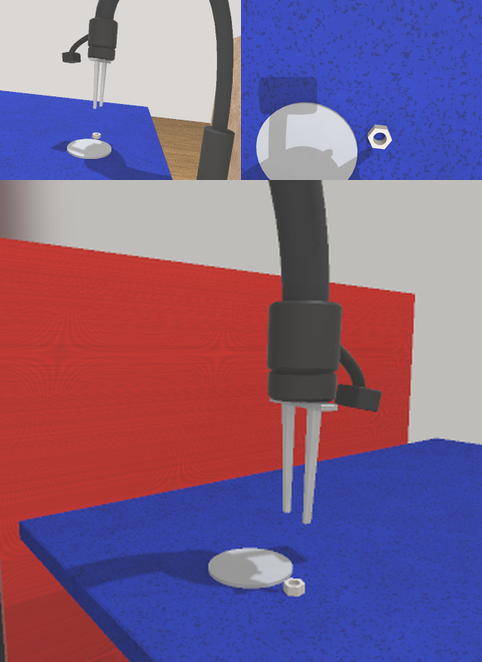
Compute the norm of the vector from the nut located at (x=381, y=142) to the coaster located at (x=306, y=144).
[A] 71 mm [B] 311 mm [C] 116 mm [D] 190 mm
[A]
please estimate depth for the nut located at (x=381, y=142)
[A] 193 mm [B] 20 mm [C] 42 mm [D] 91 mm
[A]
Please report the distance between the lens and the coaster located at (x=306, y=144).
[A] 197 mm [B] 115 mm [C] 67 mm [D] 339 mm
[A]
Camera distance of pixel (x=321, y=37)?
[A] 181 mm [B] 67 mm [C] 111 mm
[A]
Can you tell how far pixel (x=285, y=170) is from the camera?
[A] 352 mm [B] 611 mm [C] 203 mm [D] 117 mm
[C]
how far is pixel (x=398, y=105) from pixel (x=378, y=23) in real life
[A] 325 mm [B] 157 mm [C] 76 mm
[C]
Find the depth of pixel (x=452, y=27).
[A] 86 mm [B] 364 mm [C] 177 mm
[C]
